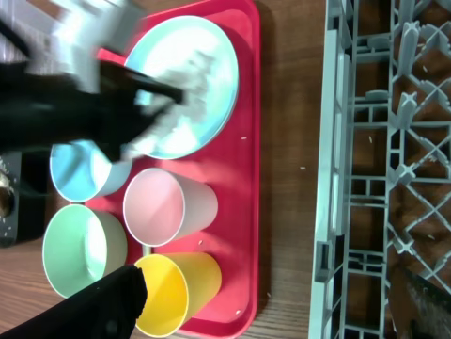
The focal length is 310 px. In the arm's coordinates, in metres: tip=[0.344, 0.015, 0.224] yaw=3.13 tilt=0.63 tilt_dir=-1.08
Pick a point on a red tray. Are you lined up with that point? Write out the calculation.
Red tray: pixel (222, 165)
Spot straight below the gripper: (326, 238)
Gap right in the image ≈ -0.139 m
Gap up in the image ≈ 0.070 m
Image right, in the arm's axes = (cos(yaw), sin(yaw)) = (cos(3.13), sin(3.13)) = (-1.000, 0.012)
Image up, in the arm's axes = (-sin(yaw), cos(yaw)) = (-0.012, -1.000)
Move = gap right · image right + gap up · image up = -0.139 · (-1.000, 0.012) + 0.070 · (-0.012, -1.000) = (0.138, -0.072) m
Goal = tip + move = (0.344, 0.015) + (0.138, -0.072) = (0.482, -0.057) m
Distance to move = √(0.138² + (-0.072)²) = 0.156 m
Lined up (within 0.02 m)? 0.156 ≥ 0.02, so no
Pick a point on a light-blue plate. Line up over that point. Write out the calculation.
Light-blue plate: pixel (186, 36)
Spot straight below the gripper: (326, 238)
Gap right in the image ≈ -0.193 m
Gap up in the image ≈ 0.243 m
Image right, in the arm's axes = (cos(yaw), sin(yaw)) = (cos(3.13), sin(3.13)) = (-1.000, 0.012)
Image up, in the arm's axes = (-sin(yaw), cos(yaw)) = (-0.012, -1.000)
Move = gap right · image right + gap up · image up = -0.193 · (-1.000, 0.012) + 0.243 · (-0.012, -1.000) = (0.190, -0.245) m
Goal = tip + move = (0.344, 0.015) + (0.190, -0.245) = (0.534, -0.230) m
Distance to move = √(0.190² + (-0.245)²) = 0.310 m
Lined up already (within 0.02 m)? 0.310 ≥ 0.02, so no
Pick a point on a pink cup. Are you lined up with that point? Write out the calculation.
Pink cup: pixel (169, 202)
Spot straight below the gripper: (326, 238)
Gap right in the image ≈ -0.186 m
Gap up in the image ≈ 0.025 m
Image right, in the arm's axes = (cos(yaw), sin(yaw)) = (cos(3.13), sin(3.13)) = (-1.000, 0.012)
Image up, in the arm's axes = (-sin(yaw), cos(yaw)) = (-0.012, -1.000)
Move = gap right · image right + gap up · image up = -0.186 · (-1.000, 0.012) + 0.025 · (-0.012, -1.000) = (0.186, -0.027) m
Goal = tip + move = (0.344, 0.015) + (0.186, -0.027) = (0.530, -0.012) m
Distance to move = √(0.186² + (-0.027)²) = 0.188 m
Lined up (within 0.02 m)? 0.188 ≥ 0.02, so no
